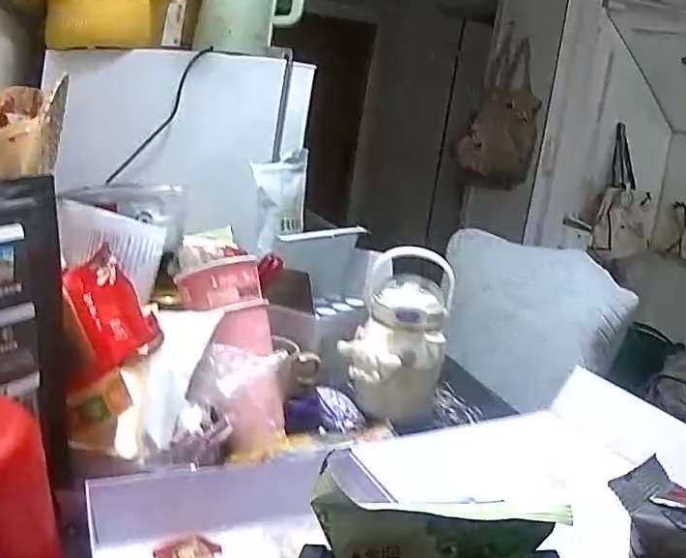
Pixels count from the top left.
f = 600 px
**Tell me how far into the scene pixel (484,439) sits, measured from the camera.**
Approx. 50.4 cm.

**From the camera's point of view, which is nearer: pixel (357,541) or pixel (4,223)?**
Pixel (357,541).

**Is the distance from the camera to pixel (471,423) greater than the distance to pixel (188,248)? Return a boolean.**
False

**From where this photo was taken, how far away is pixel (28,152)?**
Approx. 37.8 cm.

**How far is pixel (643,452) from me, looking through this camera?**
Approx. 46.4 cm.

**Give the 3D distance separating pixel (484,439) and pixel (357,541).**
Approx. 42.4 cm.

